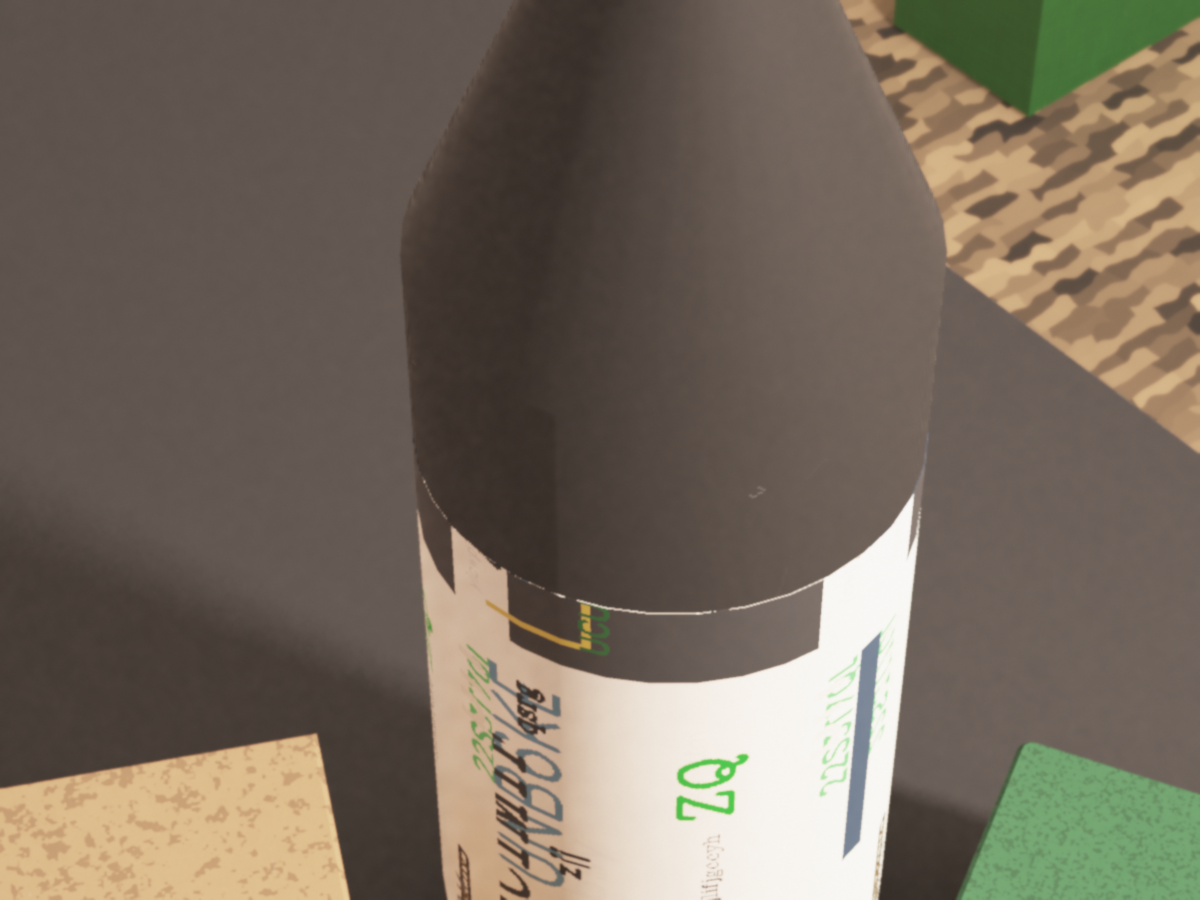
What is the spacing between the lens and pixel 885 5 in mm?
1930

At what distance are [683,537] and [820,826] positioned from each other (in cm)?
8.0

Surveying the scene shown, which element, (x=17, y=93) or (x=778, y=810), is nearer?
(x=778, y=810)

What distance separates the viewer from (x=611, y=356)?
38.3 centimetres

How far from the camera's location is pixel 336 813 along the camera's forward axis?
57.4cm

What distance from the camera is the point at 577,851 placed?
1.496ft

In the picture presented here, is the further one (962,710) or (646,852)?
(962,710)

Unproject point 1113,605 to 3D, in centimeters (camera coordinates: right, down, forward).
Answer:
(10.6, 3.2, 61.1)

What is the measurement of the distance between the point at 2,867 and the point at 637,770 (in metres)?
0.10

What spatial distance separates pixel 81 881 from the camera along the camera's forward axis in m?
0.44

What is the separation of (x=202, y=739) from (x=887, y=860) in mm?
137

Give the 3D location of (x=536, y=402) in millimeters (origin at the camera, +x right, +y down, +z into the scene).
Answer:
(-8, -6, 389)

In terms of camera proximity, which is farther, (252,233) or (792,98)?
(252,233)

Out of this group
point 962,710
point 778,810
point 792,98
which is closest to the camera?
point 792,98

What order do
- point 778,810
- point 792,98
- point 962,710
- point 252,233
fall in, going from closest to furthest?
point 792,98 → point 778,810 → point 962,710 → point 252,233

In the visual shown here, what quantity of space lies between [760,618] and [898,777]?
0.17 metres

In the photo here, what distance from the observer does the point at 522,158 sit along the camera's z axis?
0.38 m

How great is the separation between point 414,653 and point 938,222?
8.76 inches

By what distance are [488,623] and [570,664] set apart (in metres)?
0.01

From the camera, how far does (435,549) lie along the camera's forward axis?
43.5cm

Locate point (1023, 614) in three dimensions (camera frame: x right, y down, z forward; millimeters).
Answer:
(87, 34, 609)

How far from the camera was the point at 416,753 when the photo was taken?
1.918 feet

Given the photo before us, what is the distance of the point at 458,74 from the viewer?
2.401ft
